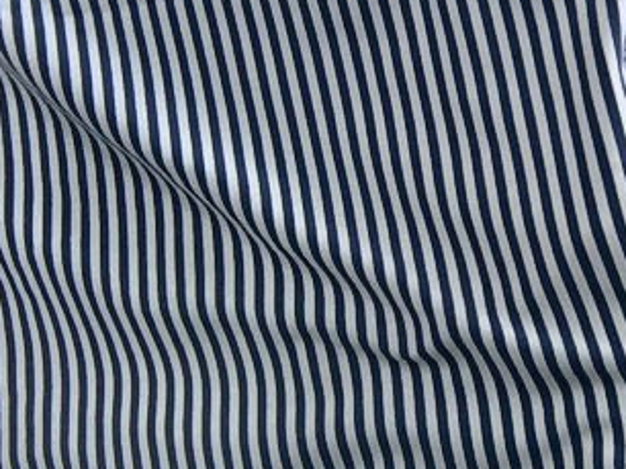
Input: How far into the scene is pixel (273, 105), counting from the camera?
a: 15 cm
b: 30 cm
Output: b: 30 cm
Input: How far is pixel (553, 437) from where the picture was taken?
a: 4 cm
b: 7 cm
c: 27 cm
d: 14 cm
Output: c: 27 cm
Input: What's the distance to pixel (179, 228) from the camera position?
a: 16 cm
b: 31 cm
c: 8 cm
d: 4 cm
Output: b: 31 cm
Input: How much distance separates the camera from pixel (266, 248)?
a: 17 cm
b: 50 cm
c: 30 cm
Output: c: 30 cm
